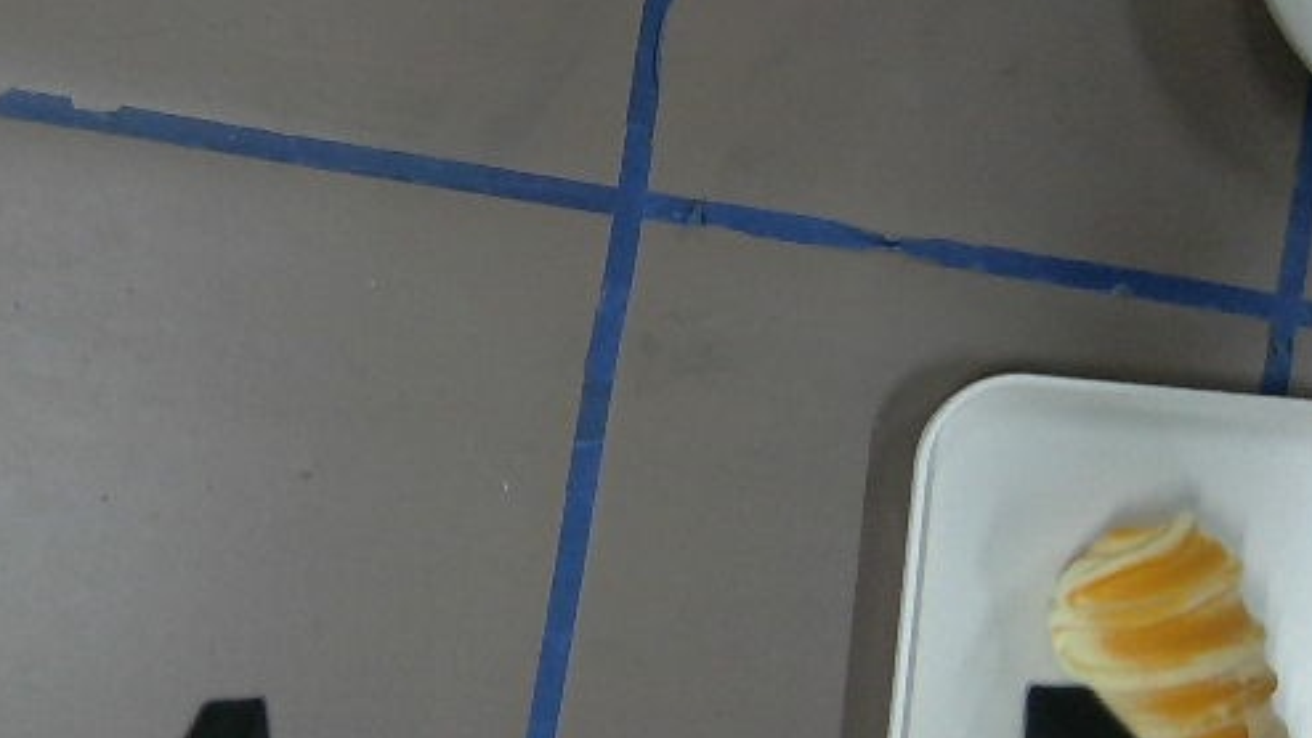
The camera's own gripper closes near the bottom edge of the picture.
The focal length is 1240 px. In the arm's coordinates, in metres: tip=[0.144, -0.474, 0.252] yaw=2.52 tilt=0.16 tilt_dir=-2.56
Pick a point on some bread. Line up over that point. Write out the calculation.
Bread: pixel (1153, 625)
Spot straight below the gripper: (541, 476)
Error right in the picture ≈ 0.193 m
Error up in the picture ≈ -0.049 m
Picture right, in the arm's axes = (cos(yaw), sin(yaw)) = (cos(2.52), sin(2.52)) = (-0.813, 0.582)
Picture up, in the arm's axes = (-sin(yaw), cos(yaw)) = (-0.582, -0.813)
Move = error right × picture right + error up × picture up = 0.193 × (-0.813, 0.582) + (-0.049) × (-0.582, -0.813) = (-0.128, 0.152) m
Target = tip + move = (0.144, -0.474) + (-0.128, 0.152) = (0.016, -0.322) m
Distance to move = √((-0.128)² + 0.152²) = 0.199 m
Lined up to begin with (within 0.02 m)? 0.199 ≥ 0.02, so no
